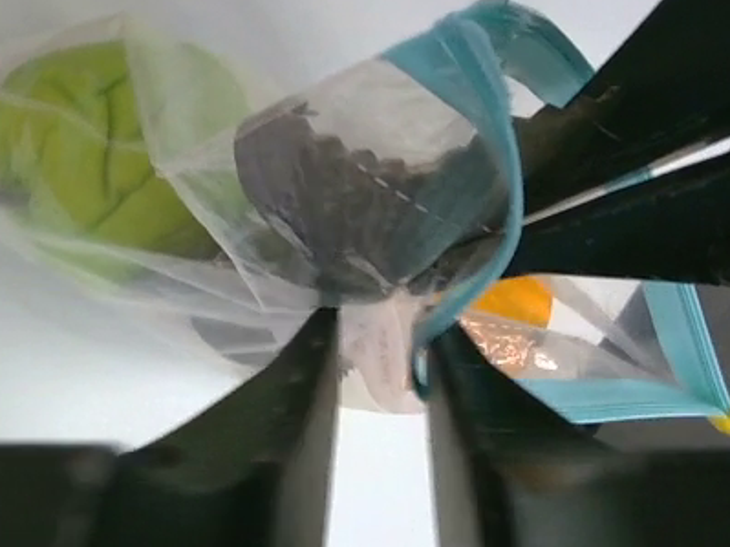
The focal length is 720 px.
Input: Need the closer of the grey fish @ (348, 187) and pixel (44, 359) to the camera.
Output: Going with the grey fish @ (348, 187).
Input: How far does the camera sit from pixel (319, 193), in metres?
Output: The camera is 0.126 m from pixel (319, 193).
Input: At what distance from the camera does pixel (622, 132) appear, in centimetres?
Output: Estimated at 11.0 cm.
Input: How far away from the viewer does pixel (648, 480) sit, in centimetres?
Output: About 3.7 cm from the camera.
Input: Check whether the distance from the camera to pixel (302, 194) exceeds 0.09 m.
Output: Yes
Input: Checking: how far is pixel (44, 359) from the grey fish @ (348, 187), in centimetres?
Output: About 17.9 cm, straight-line.
